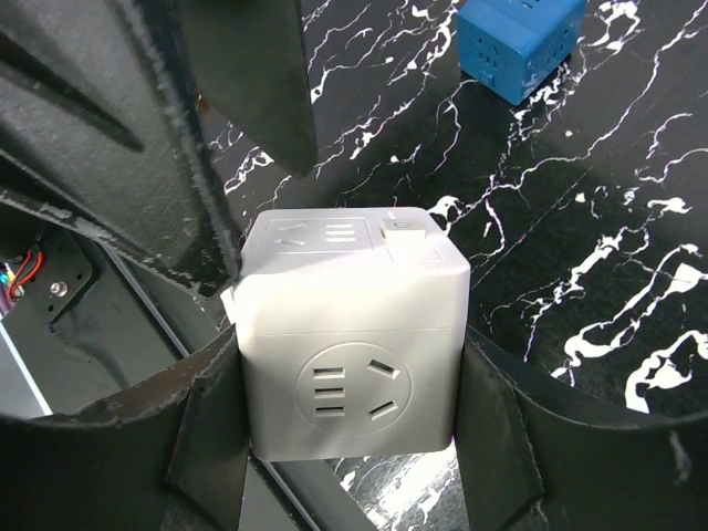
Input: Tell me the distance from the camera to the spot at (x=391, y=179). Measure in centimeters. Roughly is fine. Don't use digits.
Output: Thirty-four centimetres.
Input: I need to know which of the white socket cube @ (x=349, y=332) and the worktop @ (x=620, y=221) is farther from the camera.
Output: The worktop.
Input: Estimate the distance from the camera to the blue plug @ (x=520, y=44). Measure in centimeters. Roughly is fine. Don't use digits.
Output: Twenty-seven centimetres.
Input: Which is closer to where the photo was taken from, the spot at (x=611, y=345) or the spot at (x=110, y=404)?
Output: The spot at (x=110, y=404).
